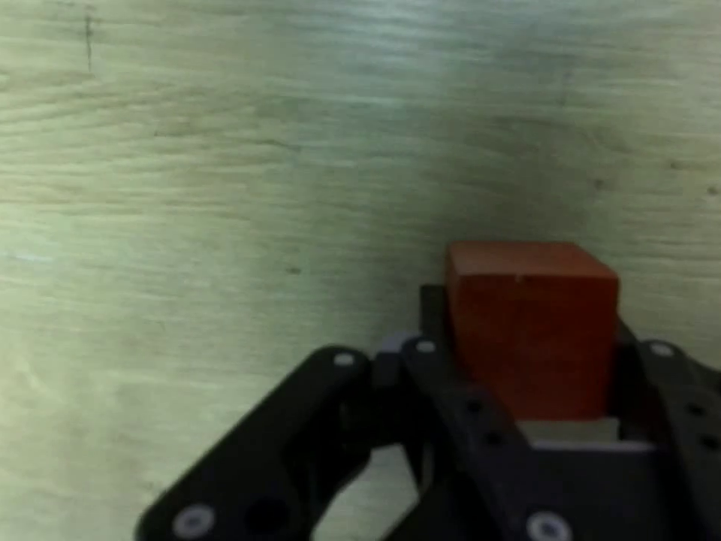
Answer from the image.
**Give the depth of the point at (635, 132) relative to the camera.**
0.171 metres

**Along the viewing direction, how far away is the point at (464, 110)?**
0.177 metres

**I'm checking: the point at (482, 80) further than 0.07 metres from the camera? (yes/no)**
yes

**From this vantage point, how far off is the point at (262, 408)?**
0.108 metres

